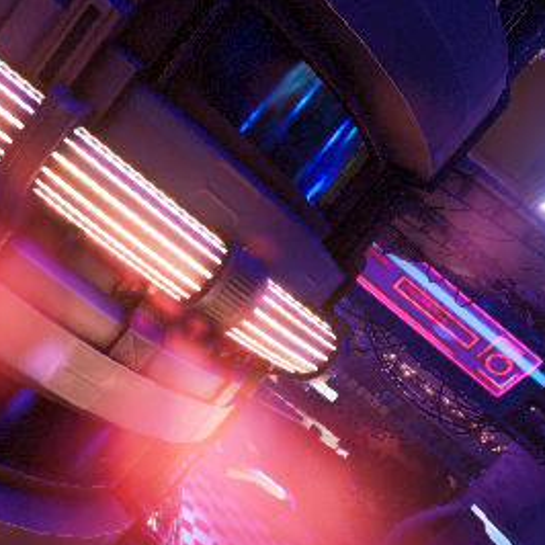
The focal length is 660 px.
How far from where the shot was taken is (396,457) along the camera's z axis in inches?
2239

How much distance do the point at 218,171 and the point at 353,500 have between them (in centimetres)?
4692

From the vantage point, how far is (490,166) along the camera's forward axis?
211ft

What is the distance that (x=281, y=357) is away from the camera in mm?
7404

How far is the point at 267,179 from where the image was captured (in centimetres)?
749

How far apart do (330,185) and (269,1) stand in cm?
251

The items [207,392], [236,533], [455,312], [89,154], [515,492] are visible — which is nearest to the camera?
[89,154]

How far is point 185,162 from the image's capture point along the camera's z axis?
21.1 ft

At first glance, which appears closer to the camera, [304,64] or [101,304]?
[101,304]

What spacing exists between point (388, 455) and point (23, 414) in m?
52.9

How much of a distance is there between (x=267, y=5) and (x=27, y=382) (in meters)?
4.73

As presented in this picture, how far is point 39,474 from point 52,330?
2.42 m

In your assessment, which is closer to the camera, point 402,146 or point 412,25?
point 412,25

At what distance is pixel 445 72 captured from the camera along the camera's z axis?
753cm

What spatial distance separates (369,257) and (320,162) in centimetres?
2346

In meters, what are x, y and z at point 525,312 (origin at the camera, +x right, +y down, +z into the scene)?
(11.16, 1.96, 31.78)

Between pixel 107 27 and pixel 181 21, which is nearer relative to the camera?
pixel 107 27

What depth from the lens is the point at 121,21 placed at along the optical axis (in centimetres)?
599

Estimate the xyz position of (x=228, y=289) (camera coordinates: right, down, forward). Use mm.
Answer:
(-455, 180, 6268)

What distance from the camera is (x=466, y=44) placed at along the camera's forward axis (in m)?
7.49

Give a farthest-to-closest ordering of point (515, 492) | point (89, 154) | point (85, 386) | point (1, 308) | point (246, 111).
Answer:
1. point (515, 492)
2. point (246, 111)
3. point (85, 386)
4. point (1, 308)
5. point (89, 154)

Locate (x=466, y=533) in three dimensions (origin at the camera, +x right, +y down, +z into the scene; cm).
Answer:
(985, 1376, 3521)

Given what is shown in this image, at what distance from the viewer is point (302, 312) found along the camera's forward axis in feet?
23.6
